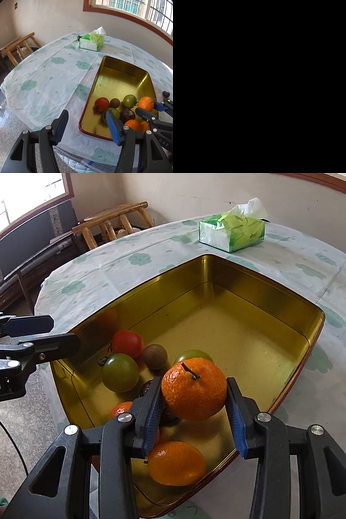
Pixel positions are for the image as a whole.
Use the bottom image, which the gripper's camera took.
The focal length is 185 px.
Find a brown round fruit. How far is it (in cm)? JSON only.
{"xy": [156, 356], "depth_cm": 16.9}
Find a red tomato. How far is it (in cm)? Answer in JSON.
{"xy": [127, 344], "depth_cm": 17.4}
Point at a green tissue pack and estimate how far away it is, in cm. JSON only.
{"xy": [232, 231], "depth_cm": 31.1}
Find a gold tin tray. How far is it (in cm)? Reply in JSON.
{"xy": [225, 299], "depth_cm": 24.3}
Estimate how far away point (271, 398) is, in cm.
15.4
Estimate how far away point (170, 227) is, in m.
0.47
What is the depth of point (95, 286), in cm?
29.1
